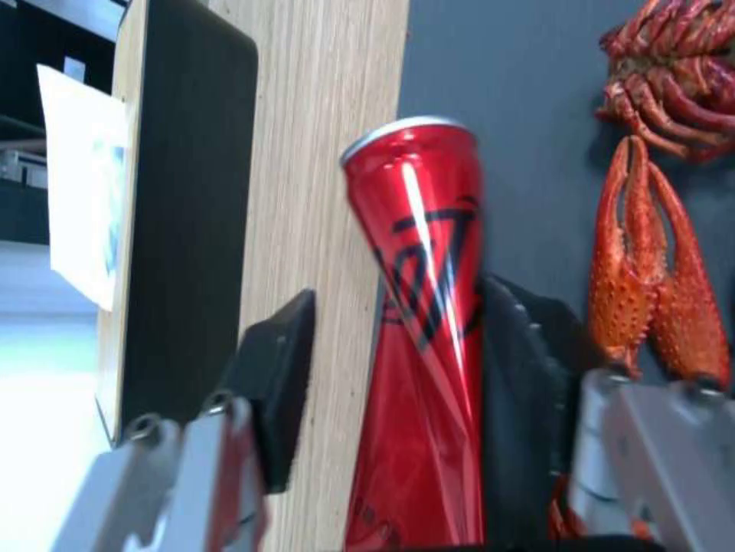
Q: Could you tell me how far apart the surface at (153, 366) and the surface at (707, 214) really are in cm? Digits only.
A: 33.9
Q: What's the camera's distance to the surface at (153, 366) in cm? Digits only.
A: 29.8
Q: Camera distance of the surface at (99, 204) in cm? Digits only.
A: 30.1
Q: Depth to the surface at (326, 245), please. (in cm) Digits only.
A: 24.1
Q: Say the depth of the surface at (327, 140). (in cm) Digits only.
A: 24.2
